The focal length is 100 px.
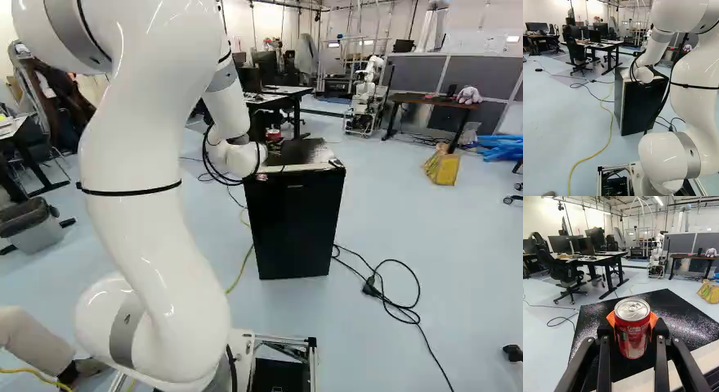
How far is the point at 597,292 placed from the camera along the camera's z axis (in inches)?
93.07

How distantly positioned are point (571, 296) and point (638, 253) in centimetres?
492.2

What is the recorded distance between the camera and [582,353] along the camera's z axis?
0.109 meters

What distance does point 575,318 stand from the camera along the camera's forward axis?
159.4 cm

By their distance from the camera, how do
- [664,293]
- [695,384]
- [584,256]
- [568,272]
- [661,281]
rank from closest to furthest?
[695,384]
[664,293]
[568,272]
[584,256]
[661,281]

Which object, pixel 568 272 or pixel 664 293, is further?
pixel 568 272

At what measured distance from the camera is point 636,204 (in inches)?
235.04

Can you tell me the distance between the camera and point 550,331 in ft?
4.654

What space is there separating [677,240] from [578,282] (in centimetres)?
306.1

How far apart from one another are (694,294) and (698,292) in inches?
4.24

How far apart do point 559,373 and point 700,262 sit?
3.740 m

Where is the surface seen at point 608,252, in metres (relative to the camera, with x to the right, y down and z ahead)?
(-0.270, -0.962, 2.365)

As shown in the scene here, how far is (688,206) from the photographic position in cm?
213.2

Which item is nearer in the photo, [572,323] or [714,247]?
[572,323]

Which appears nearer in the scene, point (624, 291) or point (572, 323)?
point (572, 323)

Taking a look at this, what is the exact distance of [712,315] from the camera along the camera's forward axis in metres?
1.325

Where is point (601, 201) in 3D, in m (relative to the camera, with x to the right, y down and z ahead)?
(-1.133, -5.387, 5.974)

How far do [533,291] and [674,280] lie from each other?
3.784m

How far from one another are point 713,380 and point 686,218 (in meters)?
3.612

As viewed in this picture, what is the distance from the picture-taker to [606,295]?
2.194 m

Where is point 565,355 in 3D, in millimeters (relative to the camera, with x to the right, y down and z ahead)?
(-588, 658, 1076)

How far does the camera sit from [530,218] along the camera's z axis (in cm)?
426.0

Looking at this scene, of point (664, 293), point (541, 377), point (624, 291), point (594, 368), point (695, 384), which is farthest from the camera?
point (624, 291)
